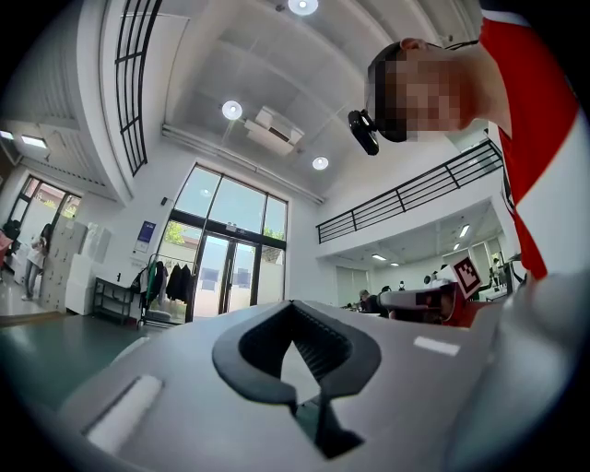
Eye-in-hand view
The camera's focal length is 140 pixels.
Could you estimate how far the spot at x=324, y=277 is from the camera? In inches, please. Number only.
200.3

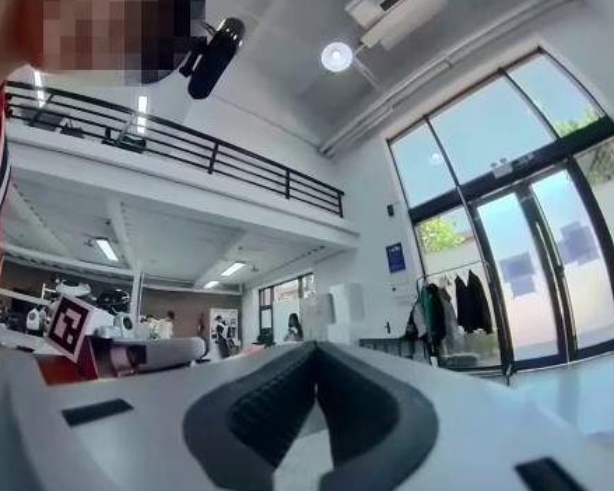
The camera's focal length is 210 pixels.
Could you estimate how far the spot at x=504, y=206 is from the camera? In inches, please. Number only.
85.6

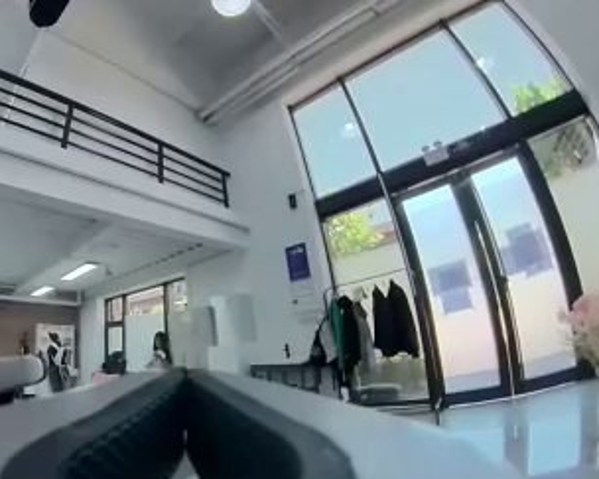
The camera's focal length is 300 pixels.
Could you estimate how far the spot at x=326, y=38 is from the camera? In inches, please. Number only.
149.0

